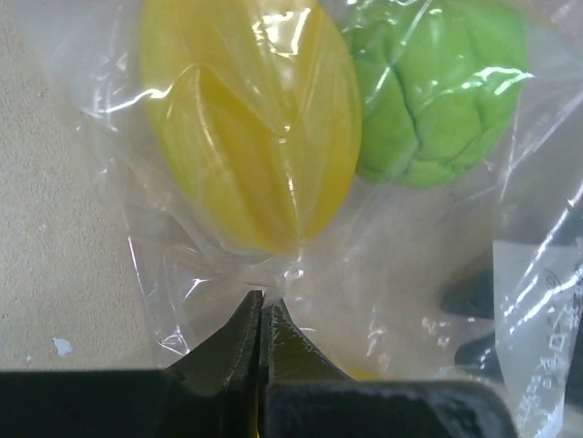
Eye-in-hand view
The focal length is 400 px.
Left or right of the gripper: the green round plastic fruit near (x=442, y=59)?
My answer: right.
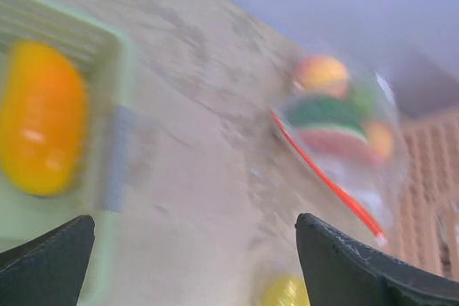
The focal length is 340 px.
Left or right of the gripper: the yellow toy fruit near (x=39, y=121)?
My answer: left.
